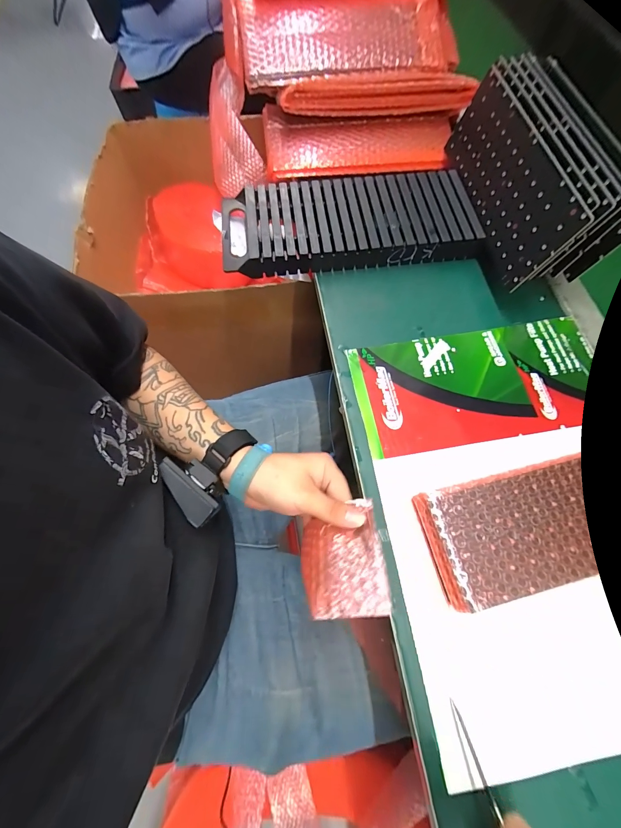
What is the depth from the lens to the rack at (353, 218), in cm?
42.9
